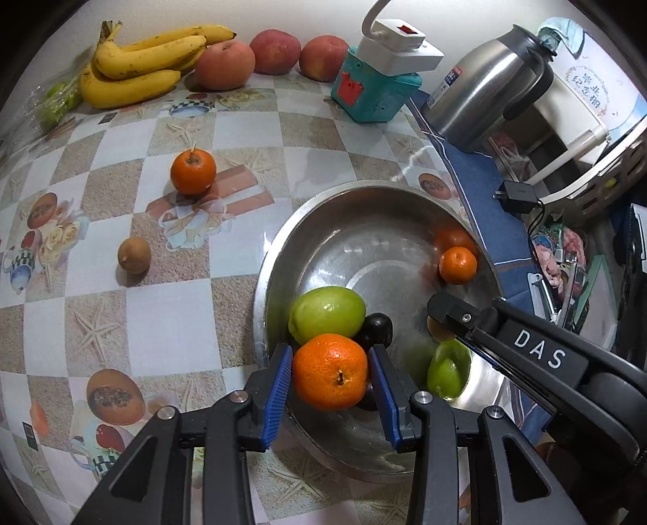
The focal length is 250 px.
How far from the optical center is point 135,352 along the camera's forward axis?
0.12m

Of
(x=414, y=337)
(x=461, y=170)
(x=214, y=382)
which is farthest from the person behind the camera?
(x=461, y=170)

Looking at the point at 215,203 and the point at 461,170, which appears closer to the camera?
the point at 215,203

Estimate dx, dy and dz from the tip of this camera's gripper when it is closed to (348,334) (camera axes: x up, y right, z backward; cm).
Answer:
(0.5, 1.3, -1.5)

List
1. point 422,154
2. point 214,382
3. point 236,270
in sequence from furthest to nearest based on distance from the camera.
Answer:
point 422,154 → point 236,270 → point 214,382

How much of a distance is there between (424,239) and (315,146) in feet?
0.46

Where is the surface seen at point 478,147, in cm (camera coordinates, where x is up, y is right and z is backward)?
(24.6, 26.9, -33.4)

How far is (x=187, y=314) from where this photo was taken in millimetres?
143

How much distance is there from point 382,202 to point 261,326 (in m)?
0.14

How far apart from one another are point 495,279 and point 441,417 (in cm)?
20.1

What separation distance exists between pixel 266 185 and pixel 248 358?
132 millimetres

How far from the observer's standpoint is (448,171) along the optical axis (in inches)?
11.35

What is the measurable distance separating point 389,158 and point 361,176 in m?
0.06

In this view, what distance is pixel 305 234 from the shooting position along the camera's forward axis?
6.34 inches

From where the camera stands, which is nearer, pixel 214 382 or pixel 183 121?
pixel 214 382

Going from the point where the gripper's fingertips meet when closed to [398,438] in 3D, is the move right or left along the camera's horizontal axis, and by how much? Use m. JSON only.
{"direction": "right", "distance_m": 0.021}

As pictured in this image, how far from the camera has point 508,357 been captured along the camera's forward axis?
0.201 feet

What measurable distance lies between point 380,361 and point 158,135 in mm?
263

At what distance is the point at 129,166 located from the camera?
14.8cm

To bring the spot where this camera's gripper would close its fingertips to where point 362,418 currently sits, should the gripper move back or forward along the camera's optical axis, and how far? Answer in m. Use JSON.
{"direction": "forward", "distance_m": 0.029}

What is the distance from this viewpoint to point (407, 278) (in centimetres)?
20.8

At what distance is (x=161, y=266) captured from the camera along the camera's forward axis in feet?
0.47

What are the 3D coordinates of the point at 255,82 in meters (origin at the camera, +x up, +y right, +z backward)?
(0.253, -0.091, -0.226)

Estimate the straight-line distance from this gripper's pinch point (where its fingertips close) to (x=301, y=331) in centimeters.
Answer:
1.8

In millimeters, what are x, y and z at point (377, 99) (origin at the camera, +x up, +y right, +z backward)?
(207, 56, -218)

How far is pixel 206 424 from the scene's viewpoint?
6.5 cm

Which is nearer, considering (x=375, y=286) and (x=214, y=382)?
(x=214, y=382)
